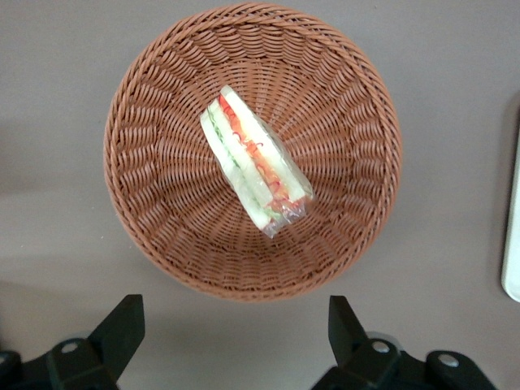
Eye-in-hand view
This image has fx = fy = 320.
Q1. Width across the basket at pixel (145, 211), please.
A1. Around 0.288 m across.

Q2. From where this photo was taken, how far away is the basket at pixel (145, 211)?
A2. 0.341 m or so.

